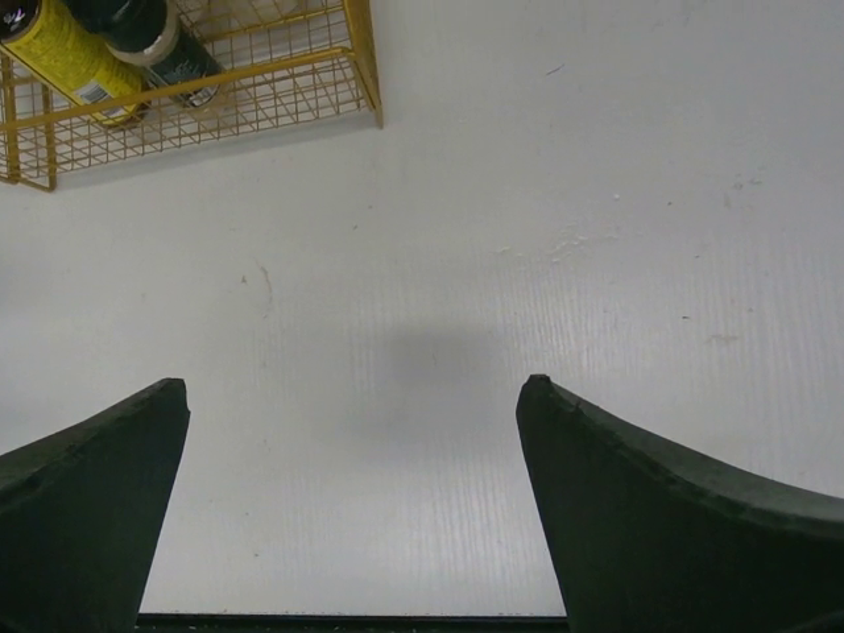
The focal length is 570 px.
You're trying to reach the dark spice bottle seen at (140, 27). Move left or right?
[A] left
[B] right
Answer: A
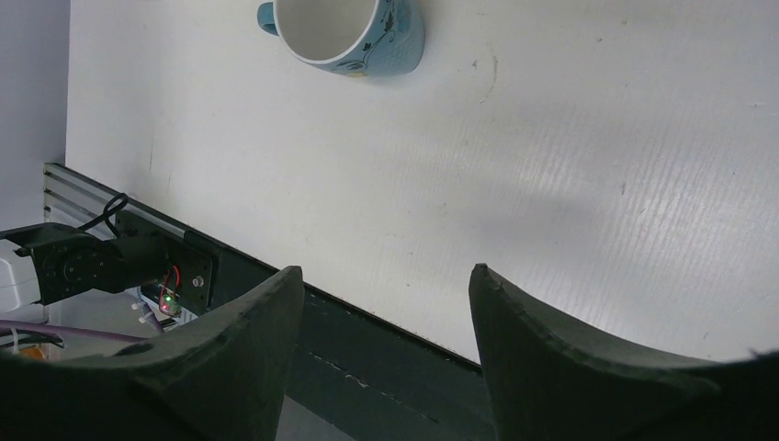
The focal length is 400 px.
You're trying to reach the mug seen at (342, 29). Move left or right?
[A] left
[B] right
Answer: A
